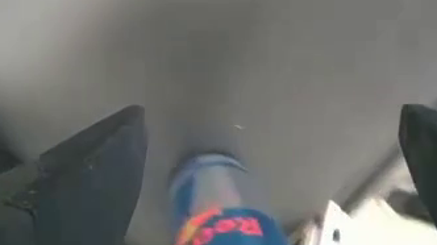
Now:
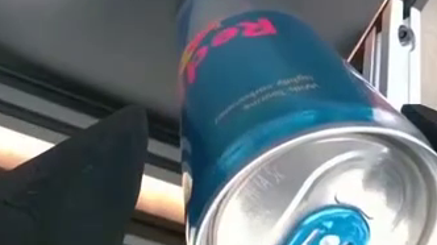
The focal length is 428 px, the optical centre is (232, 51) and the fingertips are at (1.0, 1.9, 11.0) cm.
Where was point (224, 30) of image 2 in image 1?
[225, 220]
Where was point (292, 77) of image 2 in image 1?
out of view
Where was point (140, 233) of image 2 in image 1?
out of view
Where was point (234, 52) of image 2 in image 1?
[234, 243]
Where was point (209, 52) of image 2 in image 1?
[214, 236]
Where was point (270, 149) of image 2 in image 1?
out of view
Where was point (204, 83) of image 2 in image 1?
out of view
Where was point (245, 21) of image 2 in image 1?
[240, 217]
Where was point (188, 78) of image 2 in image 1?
out of view
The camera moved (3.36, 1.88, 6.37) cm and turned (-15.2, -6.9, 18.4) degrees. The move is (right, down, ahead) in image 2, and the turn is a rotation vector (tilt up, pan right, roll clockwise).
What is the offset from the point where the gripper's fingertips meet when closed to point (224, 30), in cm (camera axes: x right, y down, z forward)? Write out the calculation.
In image 1: (225, 220)
Lens distortion: small
Corrected for the turn = (225, 220) rotated by (15.2, 6.9, -18.4) degrees = (308, 87)
Disparity in x = 308 - 224 = 84 px
Pixels from centre = 308 - 232 = 76 px
Depth = (focal length * move right - pixels from centre * move ahead) / disparity = (428 * 3.36 - 76 * 6.37) / 84 = (1438.08 - 484.12) / 84 = 953.96 / 84 = 11.4 cm
Right of the camera = (x - centre x) * depth / focal length = (224 - 232) * 11.4 / 428 = -0.2 cm
Down from the camera = (y - centre y) * depth / focal length = (30 - 51) * 11.4 / 428 = -0.6 cm
From the fingertips = (right, down, depth) - fingertips = (-0.2, -0.6, 11.4) - (1.0, 1.9, 11.0) = (-1.2, -2.5, 0.4) cm
If I closed now, would that point be between the fingertips? no
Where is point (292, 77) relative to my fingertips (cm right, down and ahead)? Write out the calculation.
In image 1: out of view, so can't triangulate
Depth: about 9.2 cm
Right of the camera = (x - centre x) * depth / focal length = (292 - 232) * 9.2 / 428 = 1.3 cm
Down from the camera = (y - centre y) * depth / focal length = (77 - 51) * 9.2 / 428 = 0.6 cm
From the fingertips = (right, down, depth) - fingertips = (1.3, 0.6, 9.2) - (1.0, 1.9, 11.0) = (0.3, -1.3, -1.8) cm
If I closed now, would that point be between the fingertips? no
